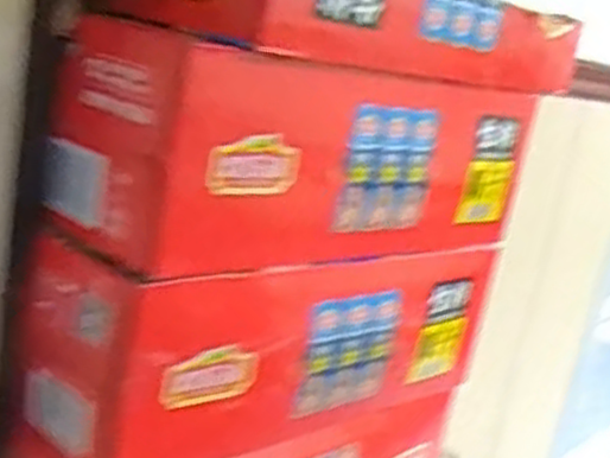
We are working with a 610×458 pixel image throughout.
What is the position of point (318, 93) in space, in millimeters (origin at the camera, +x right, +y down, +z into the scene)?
(9, -85, 558)

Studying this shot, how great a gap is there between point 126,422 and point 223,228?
5.07 inches

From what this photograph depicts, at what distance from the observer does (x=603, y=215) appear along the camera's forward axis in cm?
164.7

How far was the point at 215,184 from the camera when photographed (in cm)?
52.4

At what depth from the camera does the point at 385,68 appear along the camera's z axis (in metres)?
0.596

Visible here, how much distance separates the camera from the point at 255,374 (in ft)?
1.954

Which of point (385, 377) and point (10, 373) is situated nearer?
point (10, 373)

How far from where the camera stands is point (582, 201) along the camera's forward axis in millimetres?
1612

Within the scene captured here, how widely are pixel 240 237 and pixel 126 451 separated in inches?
5.73

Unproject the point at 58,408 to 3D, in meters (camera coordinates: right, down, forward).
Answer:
(-0.154, 0.113, 0.561)

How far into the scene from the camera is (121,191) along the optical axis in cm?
53.3

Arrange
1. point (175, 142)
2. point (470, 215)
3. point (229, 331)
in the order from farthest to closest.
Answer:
point (470, 215), point (229, 331), point (175, 142)

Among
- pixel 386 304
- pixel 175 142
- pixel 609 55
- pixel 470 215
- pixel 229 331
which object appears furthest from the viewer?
pixel 609 55

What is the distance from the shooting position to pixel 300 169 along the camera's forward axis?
57.3 centimetres

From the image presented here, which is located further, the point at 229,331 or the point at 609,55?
the point at 609,55

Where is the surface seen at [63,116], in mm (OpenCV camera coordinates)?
(-145, -67, 541)

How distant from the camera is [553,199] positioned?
1592mm

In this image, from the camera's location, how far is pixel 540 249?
1.616 m

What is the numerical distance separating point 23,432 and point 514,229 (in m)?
1.158

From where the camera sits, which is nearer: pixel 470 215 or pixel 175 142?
pixel 175 142

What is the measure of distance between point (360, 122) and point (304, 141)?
0.053m

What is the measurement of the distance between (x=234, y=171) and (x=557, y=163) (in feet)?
3.742

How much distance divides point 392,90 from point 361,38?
5.8 cm
